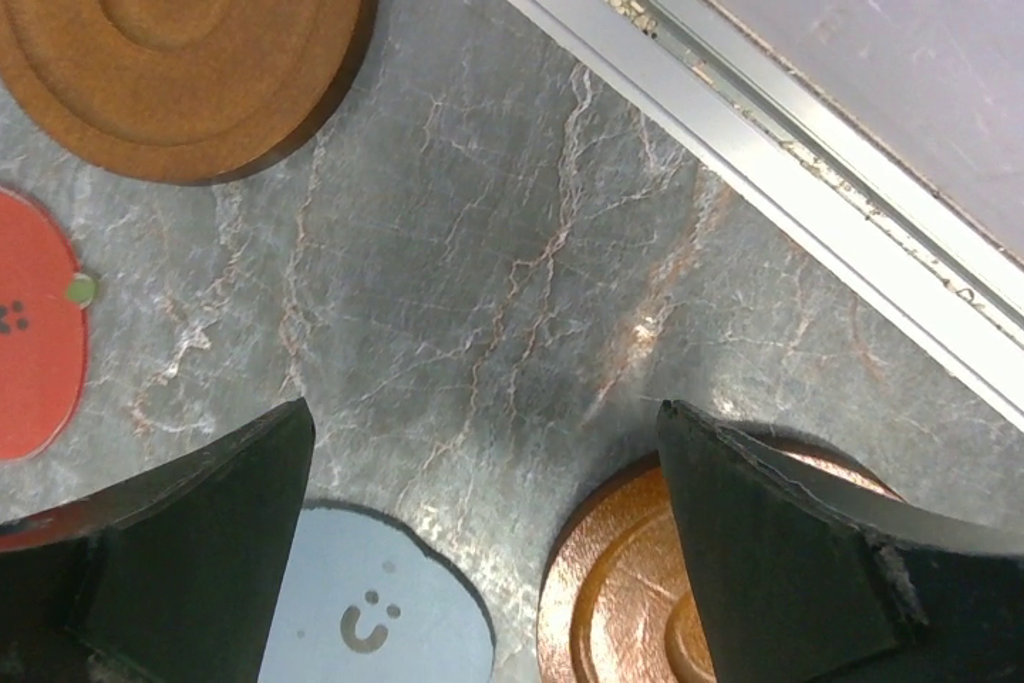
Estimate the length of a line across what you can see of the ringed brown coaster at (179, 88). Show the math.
True span ≈ 9.0 cm
Edges: (10, 91), (344, 91)
Span in pixels = 344 − 10 = 334 px
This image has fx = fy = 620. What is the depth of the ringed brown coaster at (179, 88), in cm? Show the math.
Depth = focal length × true span ÷ span in pixels = 620 × 9.0 ÷ 334 = 16.7 cm
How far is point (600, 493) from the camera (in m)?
0.165
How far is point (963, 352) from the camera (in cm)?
15.2
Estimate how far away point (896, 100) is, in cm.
14.3
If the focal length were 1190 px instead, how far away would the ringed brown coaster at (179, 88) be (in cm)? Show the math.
Depth = focal length × true span ÷ span in pixels = 1190 × 9.0 ÷ 334 = 32.1 cm
